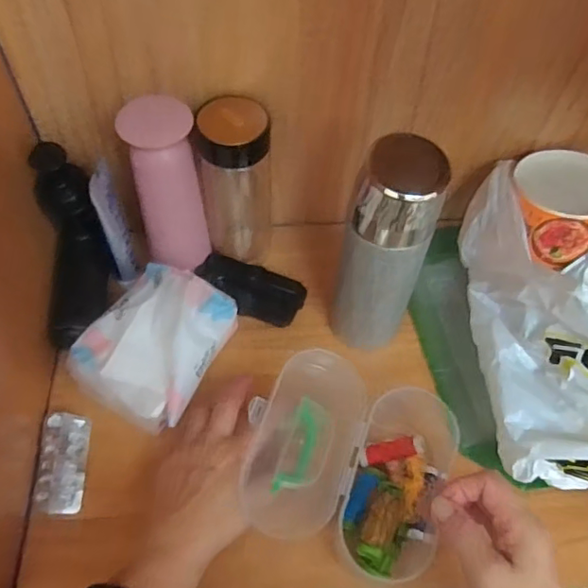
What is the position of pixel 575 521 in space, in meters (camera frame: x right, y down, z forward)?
(0.234, 0.189, 0.469)

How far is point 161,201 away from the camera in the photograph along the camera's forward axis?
50.7 centimetres

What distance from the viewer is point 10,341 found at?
0.452 metres

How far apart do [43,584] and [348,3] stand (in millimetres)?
505

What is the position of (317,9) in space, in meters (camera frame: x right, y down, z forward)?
(0.018, -0.218, 0.433)

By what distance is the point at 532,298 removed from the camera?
49.5 cm

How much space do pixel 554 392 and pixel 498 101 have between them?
10.52 inches

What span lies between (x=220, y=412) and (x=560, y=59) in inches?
16.45

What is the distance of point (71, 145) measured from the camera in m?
0.522

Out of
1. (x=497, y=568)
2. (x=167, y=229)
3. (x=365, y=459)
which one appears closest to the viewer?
(x=497, y=568)

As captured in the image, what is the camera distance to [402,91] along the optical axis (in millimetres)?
501

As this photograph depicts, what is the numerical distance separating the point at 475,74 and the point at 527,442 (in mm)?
313

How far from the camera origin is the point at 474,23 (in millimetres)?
451

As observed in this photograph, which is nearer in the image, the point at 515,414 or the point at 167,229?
the point at 515,414

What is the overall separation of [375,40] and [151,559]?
426mm

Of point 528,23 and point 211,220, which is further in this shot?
point 211,220

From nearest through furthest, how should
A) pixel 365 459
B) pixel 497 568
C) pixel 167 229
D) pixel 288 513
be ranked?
pixel 497 568, pixel 288 513, pixel 365 459, pixel 167 229

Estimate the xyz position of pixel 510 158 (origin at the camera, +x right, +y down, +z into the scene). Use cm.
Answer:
(21.7, -13.6, 56.4)

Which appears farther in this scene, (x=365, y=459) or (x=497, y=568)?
(x=365, y=459)

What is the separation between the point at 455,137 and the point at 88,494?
1.532 feet

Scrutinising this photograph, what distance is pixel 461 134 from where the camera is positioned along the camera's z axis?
0.550 meters

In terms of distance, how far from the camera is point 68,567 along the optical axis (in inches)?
17.47

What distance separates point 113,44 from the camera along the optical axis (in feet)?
1.458
